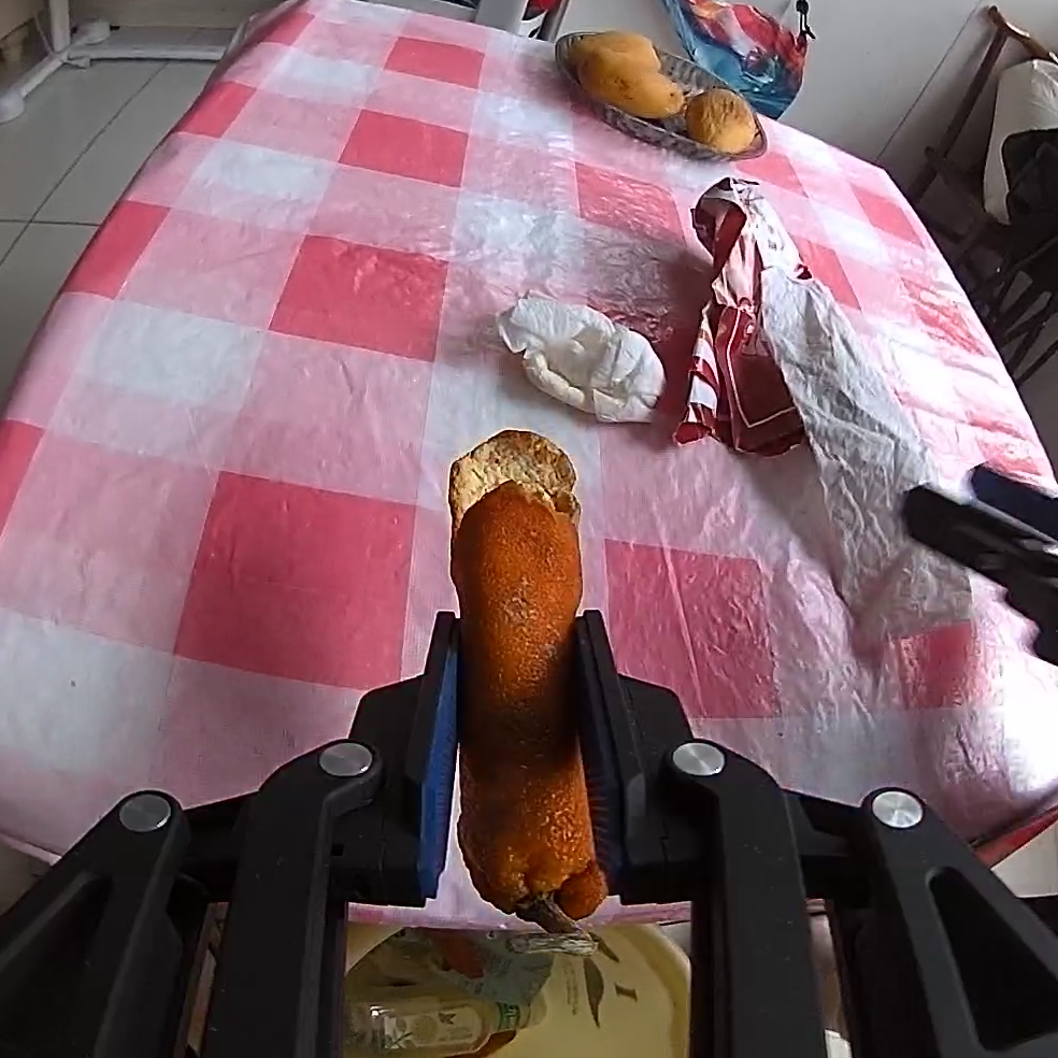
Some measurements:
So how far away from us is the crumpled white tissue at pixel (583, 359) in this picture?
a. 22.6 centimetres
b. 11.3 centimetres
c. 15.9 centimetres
a
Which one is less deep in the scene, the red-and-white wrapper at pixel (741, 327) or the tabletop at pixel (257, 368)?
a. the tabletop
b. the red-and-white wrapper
a
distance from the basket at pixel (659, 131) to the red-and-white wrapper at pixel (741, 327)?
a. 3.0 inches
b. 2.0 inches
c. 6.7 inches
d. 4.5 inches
c
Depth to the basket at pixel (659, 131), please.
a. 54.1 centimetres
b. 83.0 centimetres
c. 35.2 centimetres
c
